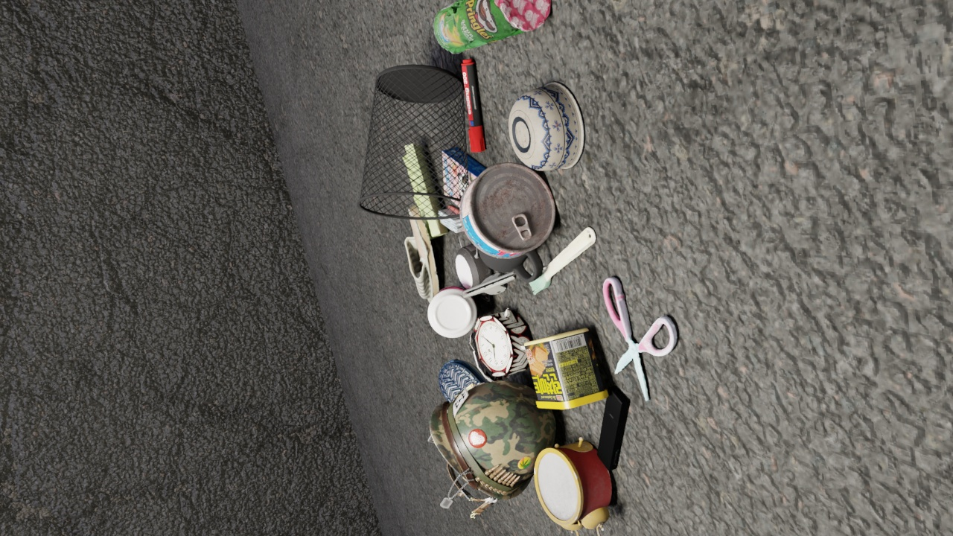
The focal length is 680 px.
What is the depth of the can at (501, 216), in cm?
96.7
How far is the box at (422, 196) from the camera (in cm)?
137.6
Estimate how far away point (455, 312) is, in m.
1.245
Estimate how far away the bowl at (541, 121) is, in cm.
89.6
